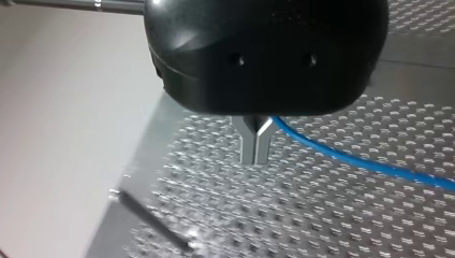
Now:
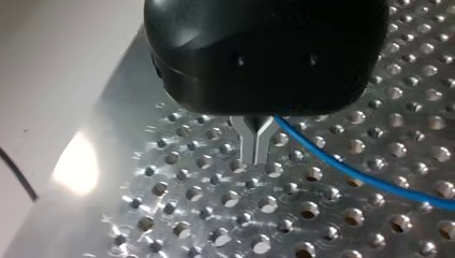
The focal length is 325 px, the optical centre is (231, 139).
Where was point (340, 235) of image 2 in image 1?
out of view
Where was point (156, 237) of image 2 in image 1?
out of view
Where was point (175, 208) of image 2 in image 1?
out of view
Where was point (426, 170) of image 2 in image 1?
out of view
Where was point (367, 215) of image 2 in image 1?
out of view
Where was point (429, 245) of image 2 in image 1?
out of view
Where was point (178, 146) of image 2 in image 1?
out of view
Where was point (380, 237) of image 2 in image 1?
out of view
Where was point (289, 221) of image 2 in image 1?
out of view
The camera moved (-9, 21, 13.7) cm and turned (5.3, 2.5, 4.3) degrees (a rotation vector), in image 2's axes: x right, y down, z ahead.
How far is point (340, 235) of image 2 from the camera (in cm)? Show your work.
Match in image 1: out of view, so can't triangulate
Depth by eye: about 15.0 cm
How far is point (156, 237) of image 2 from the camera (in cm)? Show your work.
Match in image 1: out of view, so can't triangulate
Depth by eye: about 16.4 cm
